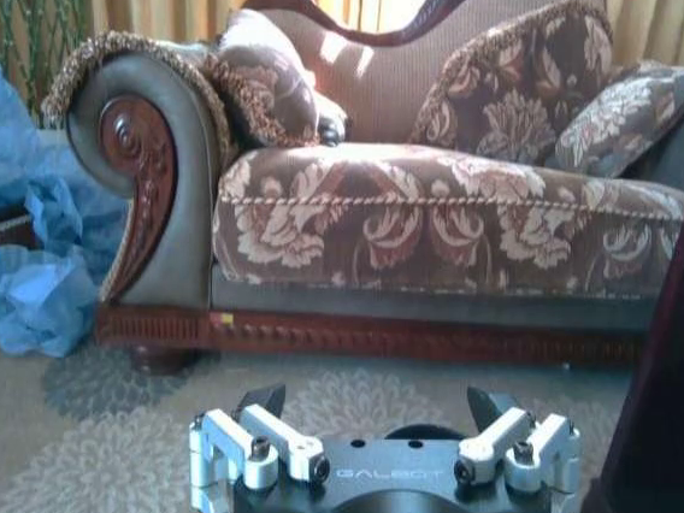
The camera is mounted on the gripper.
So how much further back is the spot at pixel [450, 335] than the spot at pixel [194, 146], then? 159 mm
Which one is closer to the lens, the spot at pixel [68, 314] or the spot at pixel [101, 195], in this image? The spot at pixel [68, 314]
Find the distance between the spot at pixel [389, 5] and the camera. 2212 mm
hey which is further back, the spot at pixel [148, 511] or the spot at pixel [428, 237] The spot at pixel [428, 237]
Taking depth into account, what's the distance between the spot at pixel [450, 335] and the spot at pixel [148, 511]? 755 mm
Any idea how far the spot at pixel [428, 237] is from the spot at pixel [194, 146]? 548 mm
